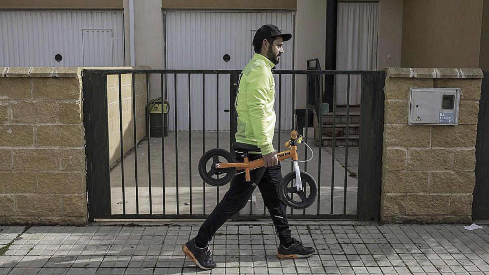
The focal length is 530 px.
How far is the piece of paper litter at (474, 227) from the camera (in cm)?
570.3
